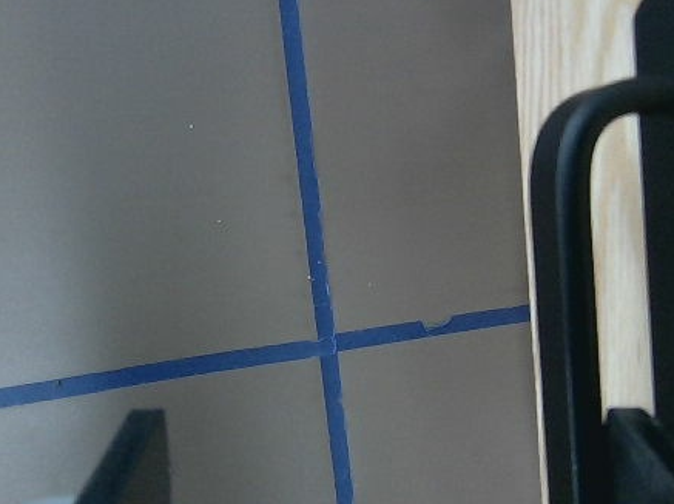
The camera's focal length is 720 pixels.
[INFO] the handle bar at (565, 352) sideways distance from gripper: right by 0.034 meters
